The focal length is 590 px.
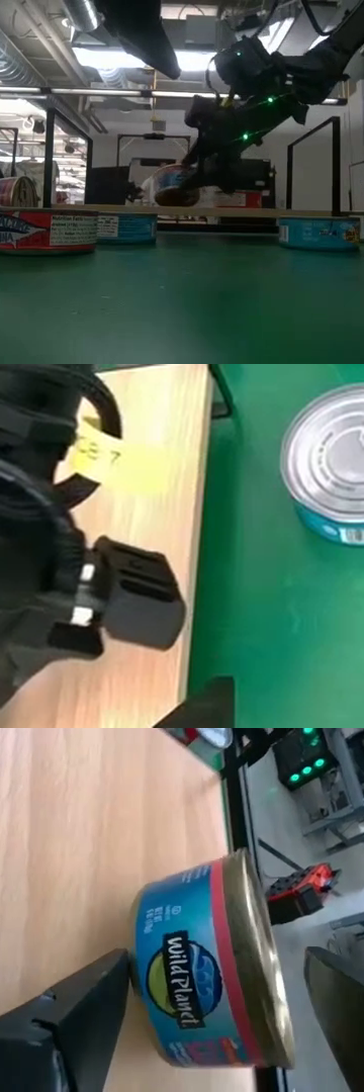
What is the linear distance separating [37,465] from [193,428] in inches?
6.38

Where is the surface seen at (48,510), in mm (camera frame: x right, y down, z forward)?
(-38, -10, 177)

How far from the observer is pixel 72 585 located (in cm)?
18.3

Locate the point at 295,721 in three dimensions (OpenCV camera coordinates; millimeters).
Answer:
(59, 90, 293)

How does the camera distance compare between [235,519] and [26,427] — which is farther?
[235,519]

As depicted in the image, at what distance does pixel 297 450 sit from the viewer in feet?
1.056

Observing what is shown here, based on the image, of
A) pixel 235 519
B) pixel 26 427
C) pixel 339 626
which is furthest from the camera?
pixel 235 519

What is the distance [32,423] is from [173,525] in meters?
0.141

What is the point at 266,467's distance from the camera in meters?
0.363

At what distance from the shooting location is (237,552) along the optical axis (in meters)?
0.345

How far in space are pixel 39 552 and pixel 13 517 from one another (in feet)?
0.040

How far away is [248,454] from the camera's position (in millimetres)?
372

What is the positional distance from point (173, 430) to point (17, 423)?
0.169 metres

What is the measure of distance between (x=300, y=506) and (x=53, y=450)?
0.159 m

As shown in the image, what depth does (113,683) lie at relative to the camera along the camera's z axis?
0.289m

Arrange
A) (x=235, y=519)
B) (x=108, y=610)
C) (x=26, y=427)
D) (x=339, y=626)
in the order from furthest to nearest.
1. (x=235, y=519)
2. (x=339, y=626)
3. (x=108, y=610)
4. (x=26, y=427)

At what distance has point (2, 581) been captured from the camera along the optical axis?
0.532 feet

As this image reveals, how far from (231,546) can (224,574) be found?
0.017 metres

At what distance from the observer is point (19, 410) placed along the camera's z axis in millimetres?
180

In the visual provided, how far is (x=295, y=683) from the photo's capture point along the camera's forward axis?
0.301m

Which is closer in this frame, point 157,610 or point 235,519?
point 157,610

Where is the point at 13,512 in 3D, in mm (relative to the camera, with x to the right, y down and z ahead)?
(-47, -9, 175)
